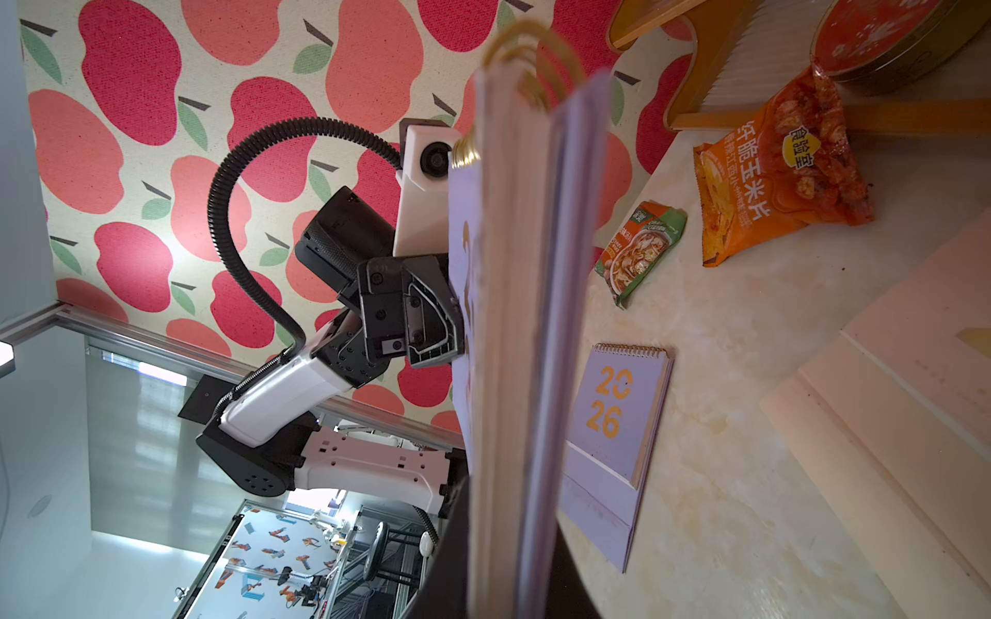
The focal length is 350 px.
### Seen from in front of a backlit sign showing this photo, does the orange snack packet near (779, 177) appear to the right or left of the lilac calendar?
Right.

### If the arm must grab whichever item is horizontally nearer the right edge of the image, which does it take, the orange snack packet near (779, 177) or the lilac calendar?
The orange snack packet.

